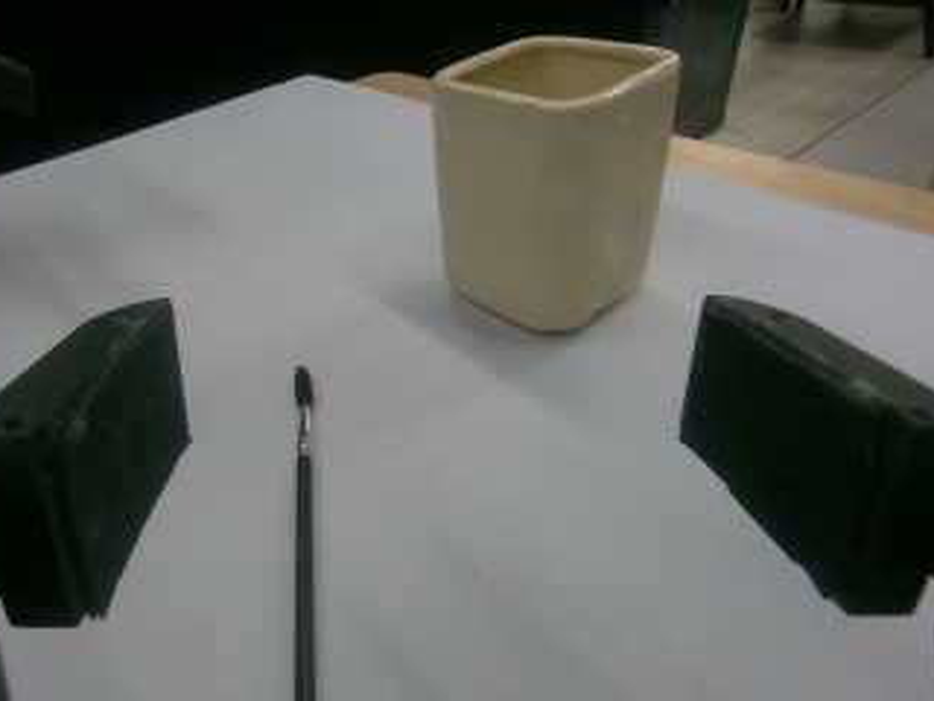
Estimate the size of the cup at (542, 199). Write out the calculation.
Actual size ≈ 13.4 cm
Edges: (528, 327), (560, 39)
Size in the image = √((560 − 528)² + (327 − 39)²) = 290 px
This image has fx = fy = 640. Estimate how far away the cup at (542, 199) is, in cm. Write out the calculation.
Distance = focal length × actual size ÷ size in the image = 640 × 13.4 ÷ 290 = 29.6 cm
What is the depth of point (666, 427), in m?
0.241
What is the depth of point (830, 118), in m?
2.077
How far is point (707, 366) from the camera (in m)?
0.095
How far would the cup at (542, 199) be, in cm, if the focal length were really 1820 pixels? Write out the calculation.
Distance = focal length × actual size ÷ size in the image = 1820 × 13.4 ÷ 290 = 84.1 cm
